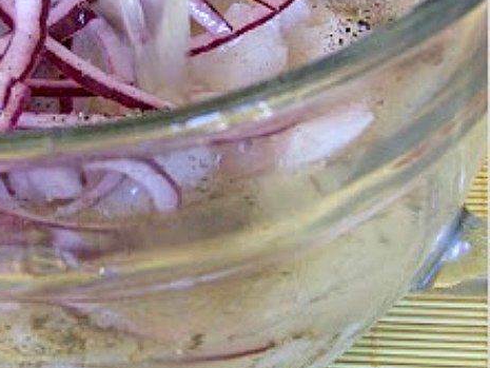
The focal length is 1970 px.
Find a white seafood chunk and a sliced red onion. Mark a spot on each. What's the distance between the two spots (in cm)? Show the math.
White seafood chunk: at (321, 136), depth ≈ 43.6 cm
Sliced red onion: at (22, 23), depth ≈ 52.3 cm
Gap in the image plane ≈ 7.7 cm
Depth gap = 52.3 − 43.6 = 8.7 cm
Total distance = √(gap in the image plane² + depth gap²) = √(7.7² + 8.7²) = 11.6 cm
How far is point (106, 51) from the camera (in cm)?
54.0
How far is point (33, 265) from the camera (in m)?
0.446
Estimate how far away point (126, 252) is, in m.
0.445
